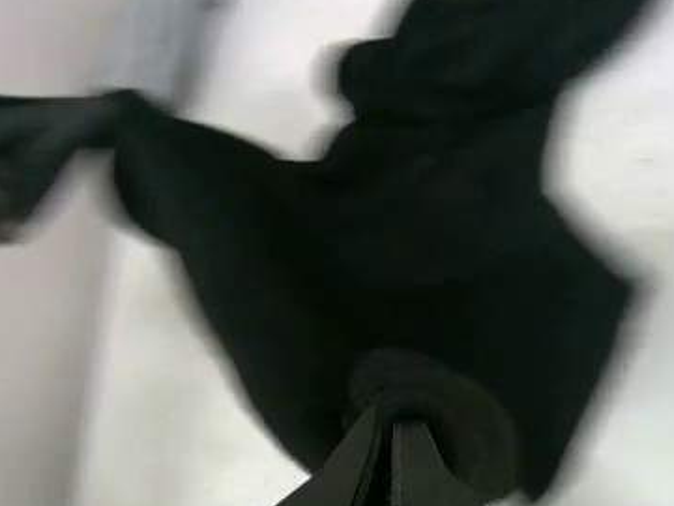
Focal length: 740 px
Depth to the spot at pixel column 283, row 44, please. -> 61.6cm
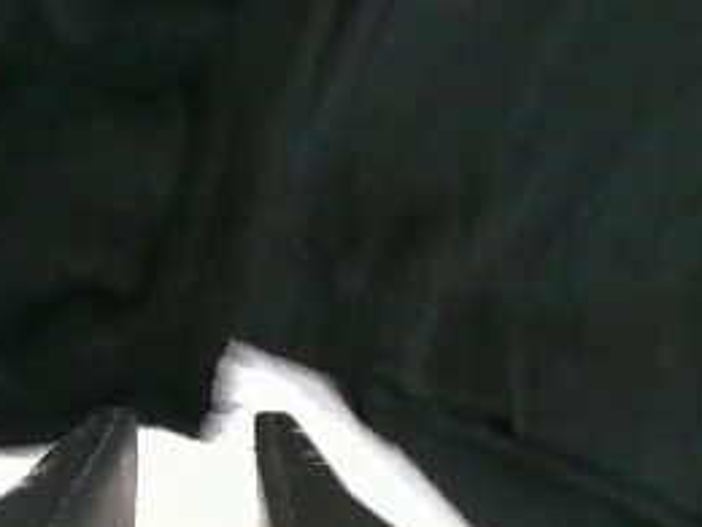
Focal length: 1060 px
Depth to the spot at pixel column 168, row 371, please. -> 19.4cm
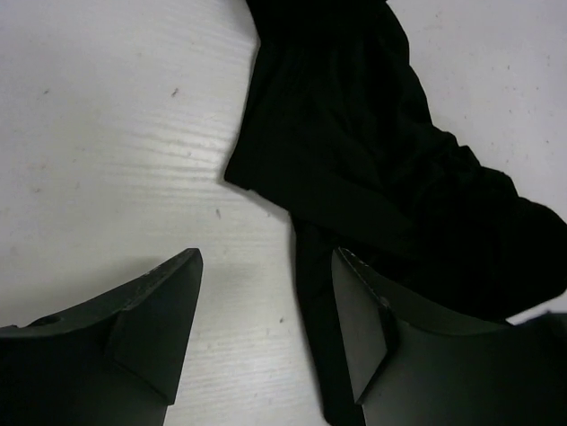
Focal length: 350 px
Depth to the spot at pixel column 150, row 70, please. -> 16.9cm
